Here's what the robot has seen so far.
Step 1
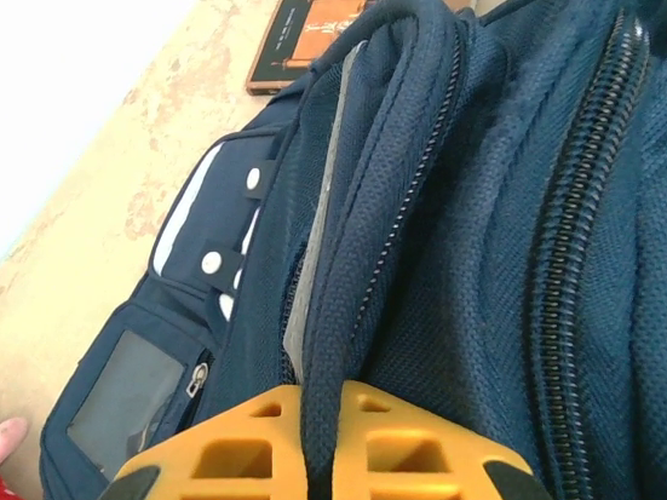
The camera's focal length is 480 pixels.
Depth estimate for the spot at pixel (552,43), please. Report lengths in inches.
approx. 4 in

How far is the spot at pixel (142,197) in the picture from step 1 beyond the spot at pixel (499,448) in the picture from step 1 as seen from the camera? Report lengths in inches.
approx. 16 in

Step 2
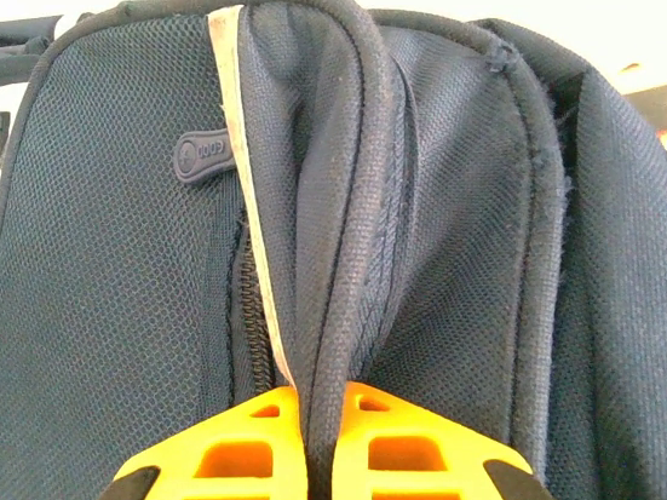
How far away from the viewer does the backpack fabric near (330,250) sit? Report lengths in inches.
approx. 3 in

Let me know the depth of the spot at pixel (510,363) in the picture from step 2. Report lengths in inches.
approx. 4 in

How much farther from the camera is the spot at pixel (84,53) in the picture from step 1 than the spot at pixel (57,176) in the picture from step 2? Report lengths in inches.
16 in

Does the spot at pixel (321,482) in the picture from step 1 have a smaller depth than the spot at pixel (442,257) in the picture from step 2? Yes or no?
yes

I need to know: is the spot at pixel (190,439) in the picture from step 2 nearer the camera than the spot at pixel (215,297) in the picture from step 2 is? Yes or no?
yes

